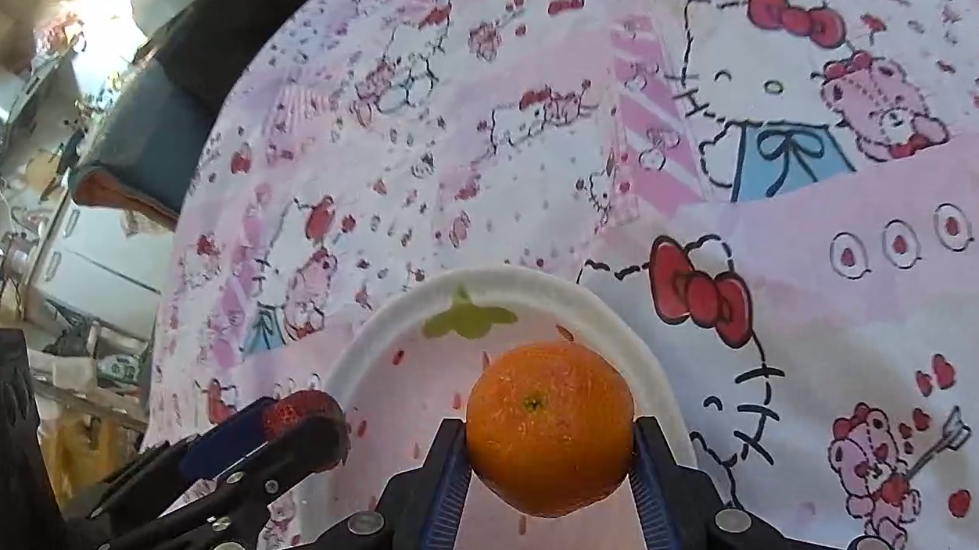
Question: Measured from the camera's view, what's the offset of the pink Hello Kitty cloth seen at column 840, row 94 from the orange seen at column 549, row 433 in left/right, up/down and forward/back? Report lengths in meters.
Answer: 0.122 metres right, 0.117 metres up, 0.058 metres forward

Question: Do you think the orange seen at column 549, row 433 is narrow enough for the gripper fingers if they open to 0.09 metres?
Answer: yes

